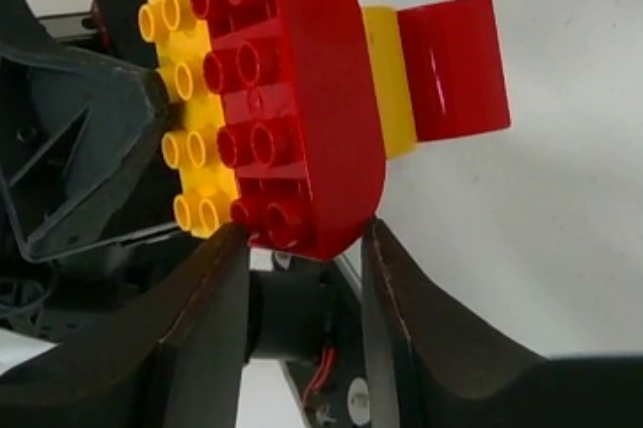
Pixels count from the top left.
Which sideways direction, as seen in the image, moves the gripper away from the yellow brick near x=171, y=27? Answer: Right.
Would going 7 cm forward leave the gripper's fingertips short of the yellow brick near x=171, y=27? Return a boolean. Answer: False
